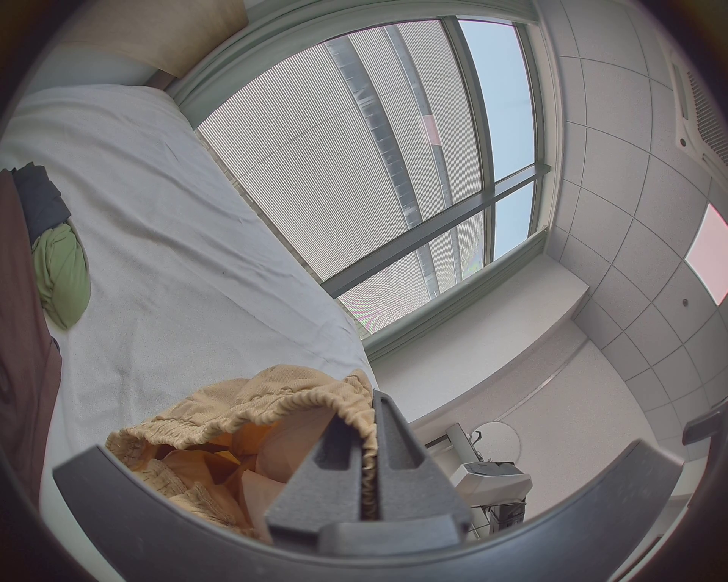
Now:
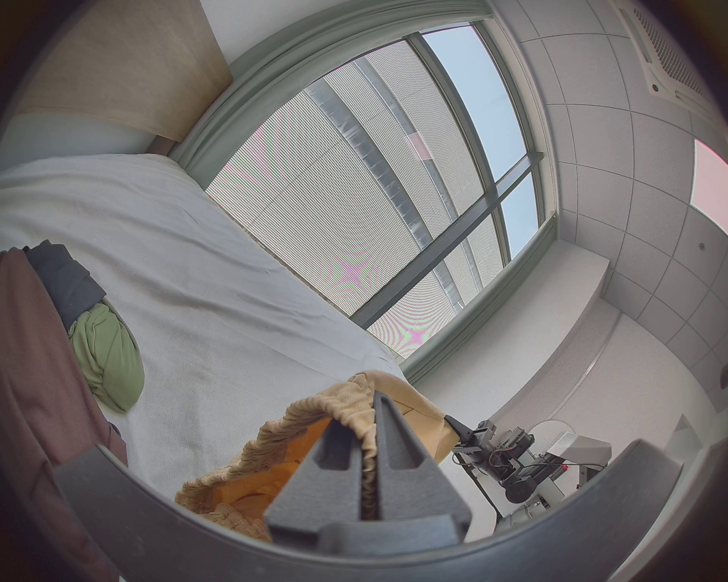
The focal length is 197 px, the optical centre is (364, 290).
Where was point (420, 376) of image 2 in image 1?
[380, 354]
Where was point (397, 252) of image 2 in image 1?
[381, 227]
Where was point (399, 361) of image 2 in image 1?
[363, 335]
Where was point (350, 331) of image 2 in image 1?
[316, 296]
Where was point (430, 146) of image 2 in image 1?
[442, 133]
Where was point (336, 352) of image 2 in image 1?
[296, 313]
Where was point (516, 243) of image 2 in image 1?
[501, 246]
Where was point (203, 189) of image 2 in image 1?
[192, 127]
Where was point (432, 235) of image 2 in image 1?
[423, 220]
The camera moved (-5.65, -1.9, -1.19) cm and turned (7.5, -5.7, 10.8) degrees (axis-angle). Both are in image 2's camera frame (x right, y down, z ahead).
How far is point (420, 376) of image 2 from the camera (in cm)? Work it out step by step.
Match in image 1: (380, 354)
Lens distortion: small
Corrected for the turn = (380, 354) rotated by (-7.5, 5.7, -10.8) degrees = (416, 379)
Parallax in x = 416 - 420 = -4 px, too small to triangulate
Depth by eye ≈ 192.8 cm
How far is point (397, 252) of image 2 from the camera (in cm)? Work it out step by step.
Match in image 1: (381, 227)
Lens distortion: small
Corrected for the turn = (381, 227) rotated by (-7.5, 5.7, -10.8) degrees = (390, 250)
Parallax in x = 390 - 397 = -7 px, too small to triangulate
Depth by eye ≈ 148.3 cm
